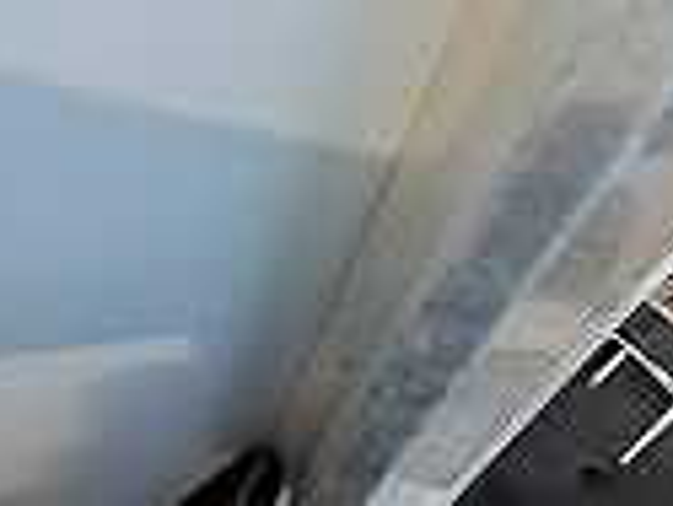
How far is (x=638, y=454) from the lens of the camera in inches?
59.28

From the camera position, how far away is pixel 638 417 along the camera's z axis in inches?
64.75

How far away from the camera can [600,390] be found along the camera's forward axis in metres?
1.712

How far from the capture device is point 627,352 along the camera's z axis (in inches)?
73.64

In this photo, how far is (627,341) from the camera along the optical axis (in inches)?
74.58

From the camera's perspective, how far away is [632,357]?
1.909 metres
